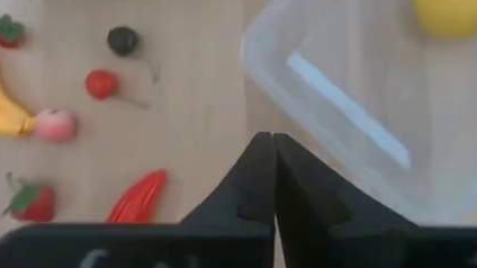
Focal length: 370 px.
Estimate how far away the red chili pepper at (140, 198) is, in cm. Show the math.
Actual span ≈ 2.5 cm
Opposite edges: (129, 190), (153, 209)
Span in pixels = √((153 - 129)² + (209 - 190)²) = 31 px
Distance = focal length × actual span / span in pixels = 370 × 2.5 / 31 = 29.8 cm
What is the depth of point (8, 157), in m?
0.334
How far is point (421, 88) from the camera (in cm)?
28.0
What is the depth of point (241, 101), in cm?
30.3
